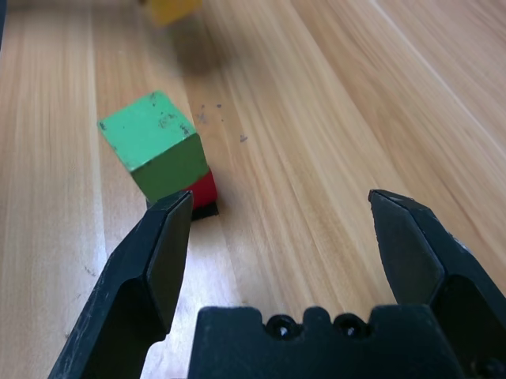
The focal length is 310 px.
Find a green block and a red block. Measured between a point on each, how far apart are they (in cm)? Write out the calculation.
Green block: pixel (154, 142), depth ≈ 15.5 cm
Red block: pixel (203, 189), depth ≈ 20.2 cm
Gap in the image plane ≈ 3.0 cm
Depth gap = 20.2 - 15.5 = 4.7 cm
Straight-line distance = sqrt(gap in the image plane^2 + depth gap^2) = sqrt(3.0^2 + 4.7^2) = 5.6 cm
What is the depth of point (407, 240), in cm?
9.4
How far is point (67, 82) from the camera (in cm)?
28.1
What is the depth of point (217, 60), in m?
0.299
